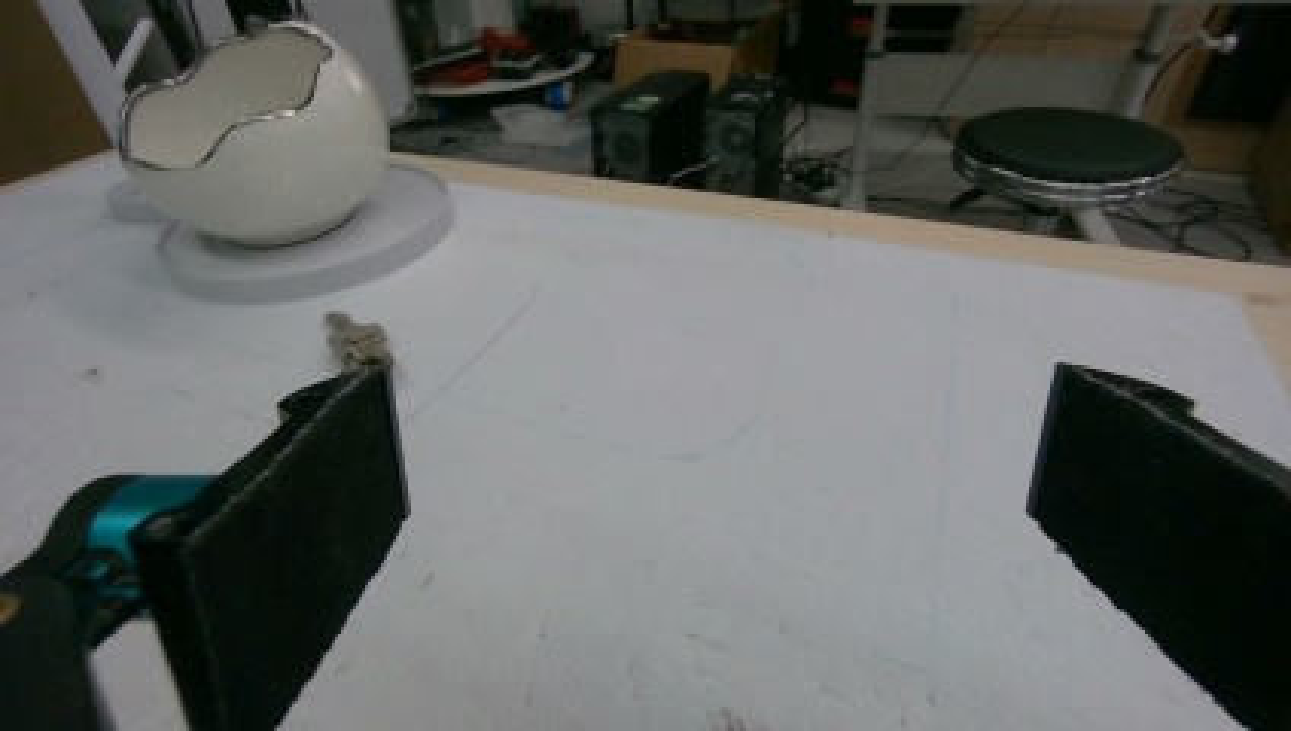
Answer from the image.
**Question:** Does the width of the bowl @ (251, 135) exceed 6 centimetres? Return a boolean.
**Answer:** true

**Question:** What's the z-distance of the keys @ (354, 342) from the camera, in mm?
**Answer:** From the lens, the keys @ (354, 342) is about 299 millimetres away.

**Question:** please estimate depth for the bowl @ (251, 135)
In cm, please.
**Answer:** The bowl @ (251, 135) is at a depth of 31.5 centimetres.

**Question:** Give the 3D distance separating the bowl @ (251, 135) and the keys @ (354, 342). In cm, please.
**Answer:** The real-world distance between the bowl @ (251, 135) and the keys @ (354, 342) is approximately 11.6 centimetres.

